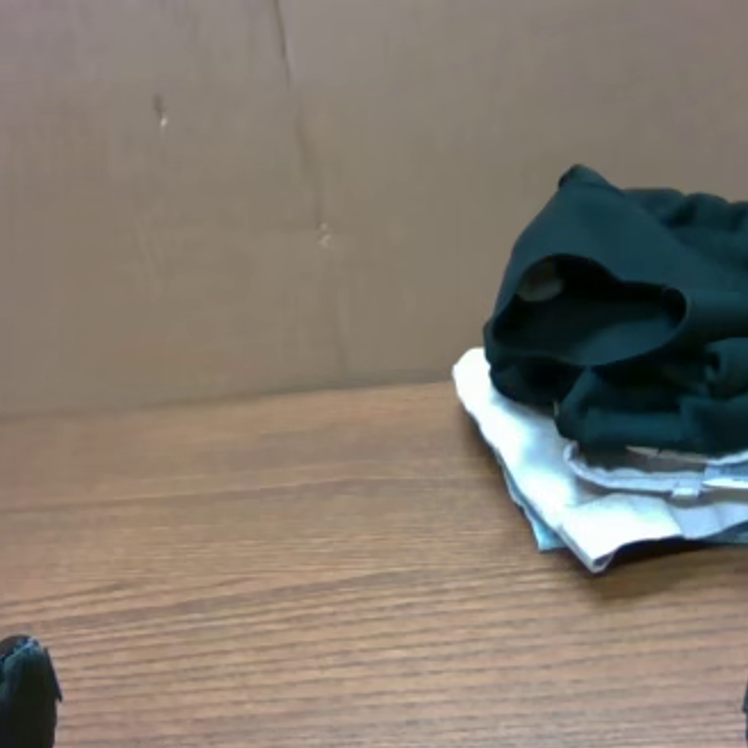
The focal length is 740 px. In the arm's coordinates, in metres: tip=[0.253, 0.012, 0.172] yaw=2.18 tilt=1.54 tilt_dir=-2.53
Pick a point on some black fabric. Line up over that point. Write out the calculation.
Black fabric: at (712, 327)
Spot straight below the gripper: below the image
Error right in the image ~ 0.137 m
Error up in the image ~ 0.252 m
Image right, in the arm's axes = (cos(yaw), sin(yaw)) = (cos(2.18), sin(2.18)) = (-0.572, 0.820)
Image up, in the arm's axes = (-sin(yaw), cos(yaw)) = (-0.820, -0.572)
Move = error right * image right + error up * image up = 0.137 * (-0.572, 0.820) + 0.252 * (-0.820, -0.572) = (-0.285, -0.032) m
New position = tip + move = (0.253, 0.012) + (-0.285, -0.032) = (-0.032, -0.020) m
Length of the move = sqrt((-0.285)**2 + (-0.032)**2) = 0.287 m
Already lined up (within 0.02 m)? 0.287 >= 0.02, so no
